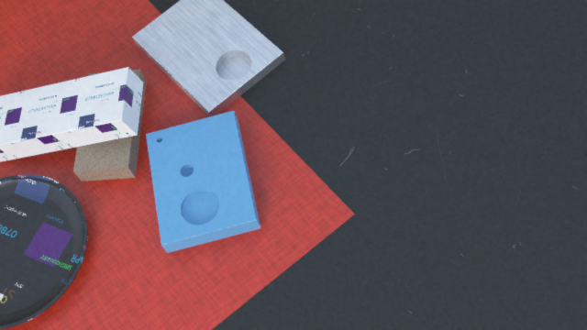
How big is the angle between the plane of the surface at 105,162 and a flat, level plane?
0 deg.
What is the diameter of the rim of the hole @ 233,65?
33 mm.
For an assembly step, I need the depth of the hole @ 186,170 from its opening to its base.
5 mm.
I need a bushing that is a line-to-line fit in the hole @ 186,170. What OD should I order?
12 mm.
